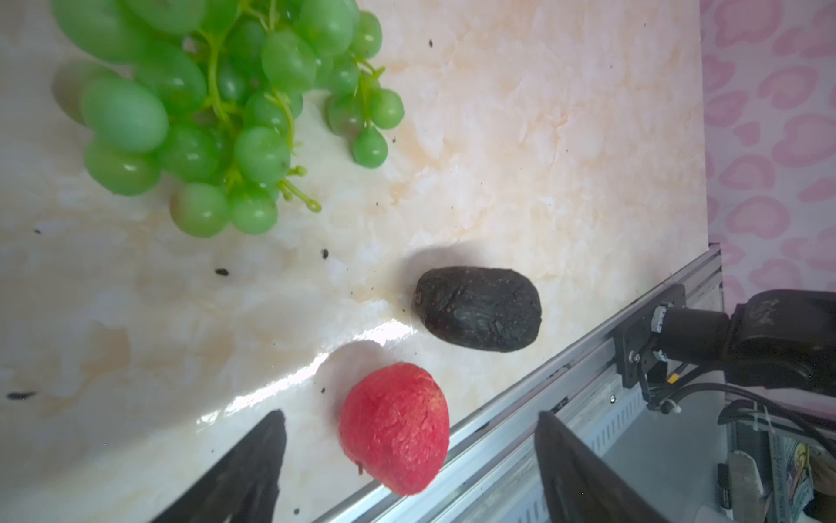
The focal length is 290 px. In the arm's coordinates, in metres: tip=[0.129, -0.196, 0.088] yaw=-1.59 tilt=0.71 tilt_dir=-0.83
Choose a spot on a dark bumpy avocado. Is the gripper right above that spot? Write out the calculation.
Dark bumpy avocado: pixel (477, 306)
Going straight down, the gripper lands at: (327, 358)
Gap right in the picture: about 0.071 m
Gap up in the picture: about 0.026 m
Picture right, in the arm's axes = (cos(yaw), sin(yaw)) = (cos(-1.59), sin(-1.59)) = (-0.019, -1.000)
Picture up, in the arm's axes = (-sin(yaw), cos(yaw)) = (1.000, -0.019)
Move = gap right * picture right + gap up * picture up = 0.071 * (-0.019, -1.000) + 0.026 * (1.000, -0.019) = (0.025, -0.071) m
Target = tip + move = (0.129, -0.196) + (0.025, -0.071) = (0.154, -0.267) m
Length of the move = sqrt(0.025^2 + (-0.071)^2) = 0.075 m
Lined up (within 0.02 m)? 0.075 >= 0.02, so no
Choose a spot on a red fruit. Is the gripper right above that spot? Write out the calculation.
Red fruit: pixel (393, 415)
Going straight down, the gripper lands at: (327, 358)
Gap right in the picture: about 0.016 m
Gap up in the picture: about -0.015 m
Picture right, in the arm's axes = (cos(yaw), sin(yaw)) = (cos(-1.59), sin(-1.59)) = (-0.019, -1.000)
Picture up, in the arm's axes = (-sin(yaw), cos(yaw)) = (1.000, -0.019)
Move = gap right * picture right + gap up * picture up = 0.016 * (-0.019, -1.000) + (-0.015) * (1.000, -0.019) = (-0.015, -0.016) m
Target = tip + move = (0.129, -0.196) + (-0.015, -0.016) = (0.114, -0.212) m
Length of the move = sqrt((-0.015)^2 + (-0.016)^2) = 0.022 m
Lined up (within 0.02 m)? 0.022 >= 0.02, so no
